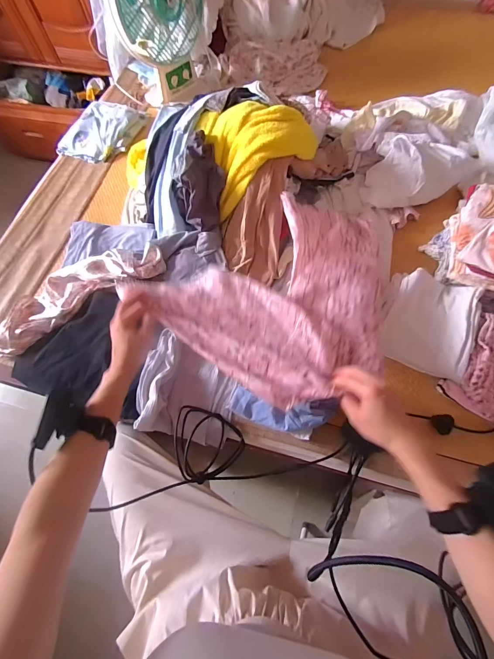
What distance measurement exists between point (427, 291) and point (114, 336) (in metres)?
0.614

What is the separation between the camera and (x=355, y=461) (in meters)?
0.557

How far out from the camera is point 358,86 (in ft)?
3.795

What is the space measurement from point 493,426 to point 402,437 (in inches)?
13.52

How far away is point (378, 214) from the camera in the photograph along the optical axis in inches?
29.93

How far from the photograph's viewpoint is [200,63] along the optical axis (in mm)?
1060

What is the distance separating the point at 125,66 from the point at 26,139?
2.364ft

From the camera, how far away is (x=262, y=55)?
1031 millimetres

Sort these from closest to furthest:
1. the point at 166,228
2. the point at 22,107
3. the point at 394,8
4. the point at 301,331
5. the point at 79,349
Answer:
the point at 301,331
the point at 79,349
the point at 166,228
the point at 394,8
the point at 22,107

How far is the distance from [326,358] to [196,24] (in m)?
1.093

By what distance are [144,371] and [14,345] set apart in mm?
305

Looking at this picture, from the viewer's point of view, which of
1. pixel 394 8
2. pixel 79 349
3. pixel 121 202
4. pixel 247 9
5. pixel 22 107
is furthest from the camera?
pixel 22 107

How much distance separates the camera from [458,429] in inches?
22.44

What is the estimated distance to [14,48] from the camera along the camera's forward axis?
1310mm

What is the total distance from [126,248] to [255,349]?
0.507 metres

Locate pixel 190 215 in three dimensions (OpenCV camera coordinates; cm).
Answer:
(-13.0, -26.3, 69.3)

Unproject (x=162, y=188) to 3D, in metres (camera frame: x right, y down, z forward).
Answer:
(-0.200, -0.333, 0.707)

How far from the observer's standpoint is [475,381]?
0.547m

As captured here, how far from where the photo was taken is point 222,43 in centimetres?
111.2

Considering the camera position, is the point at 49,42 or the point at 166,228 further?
the point at 49,42

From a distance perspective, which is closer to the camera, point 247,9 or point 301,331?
point 301,331

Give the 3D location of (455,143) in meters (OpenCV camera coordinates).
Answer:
(0.588, -0.525, 0.846)
